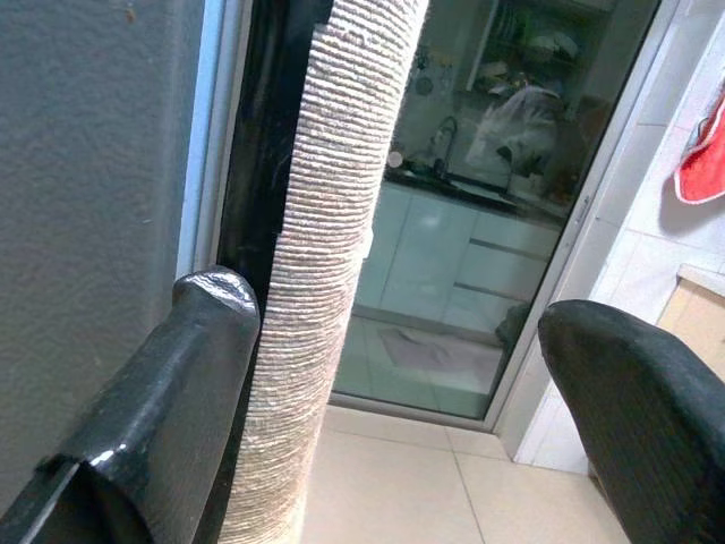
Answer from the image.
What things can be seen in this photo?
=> Gripper fingers, rope-wrapped post, glass door, sink, cabinets, floor mat, tiles, red cloth
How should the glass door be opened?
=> Gently, by its frame, without hitting the glass
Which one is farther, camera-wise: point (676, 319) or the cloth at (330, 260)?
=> Point (676, 319)
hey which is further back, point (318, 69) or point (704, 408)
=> Point (318, 69)
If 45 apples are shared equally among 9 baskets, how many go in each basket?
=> Each basket gets 5 apples.
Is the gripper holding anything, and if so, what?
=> Nothing clearly held; its jaws are open
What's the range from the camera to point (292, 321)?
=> 10.6 cm
